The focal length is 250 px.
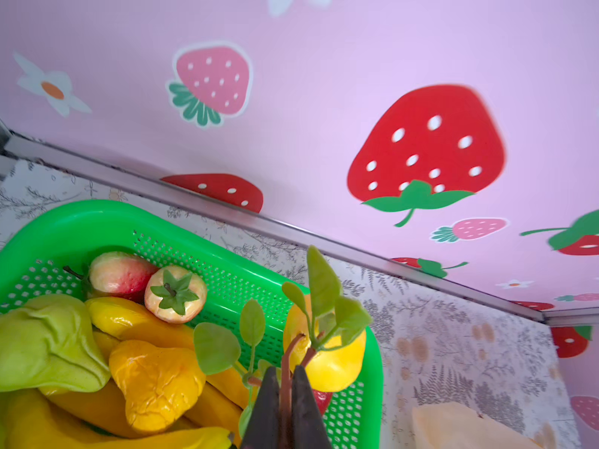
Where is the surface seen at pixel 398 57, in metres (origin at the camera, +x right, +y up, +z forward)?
(0.076, 0.122, 0.207)

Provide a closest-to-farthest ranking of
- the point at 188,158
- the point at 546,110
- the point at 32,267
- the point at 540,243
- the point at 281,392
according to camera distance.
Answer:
1. the point at 281,392
2. the point at 32,267
3. the point at 546,110
4. the point at 188,158
5. the point at 540,243

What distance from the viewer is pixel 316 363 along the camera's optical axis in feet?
0.457

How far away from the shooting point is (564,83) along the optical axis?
0.216m

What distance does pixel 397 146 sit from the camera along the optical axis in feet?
0.925

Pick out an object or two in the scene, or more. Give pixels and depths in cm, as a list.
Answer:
- yellow leafy fake fruit (329, 361): 14.2 cm

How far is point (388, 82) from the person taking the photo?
0.734 feet

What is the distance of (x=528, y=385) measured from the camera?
0.559 metres

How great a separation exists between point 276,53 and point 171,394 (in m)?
0.269

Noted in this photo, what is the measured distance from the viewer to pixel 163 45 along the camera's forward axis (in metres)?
0.206

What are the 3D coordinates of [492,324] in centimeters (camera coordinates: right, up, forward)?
(42.8, -20.9, 57.4)

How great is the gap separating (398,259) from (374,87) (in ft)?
1.211

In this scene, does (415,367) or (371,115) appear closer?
(371,115)

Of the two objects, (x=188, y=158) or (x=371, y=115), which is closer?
(x=371, y=115)

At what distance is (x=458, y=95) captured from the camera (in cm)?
23.0

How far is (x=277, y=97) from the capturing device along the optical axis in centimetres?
24.2

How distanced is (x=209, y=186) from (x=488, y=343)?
63.3 centimetres

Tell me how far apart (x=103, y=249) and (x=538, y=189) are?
495 mm
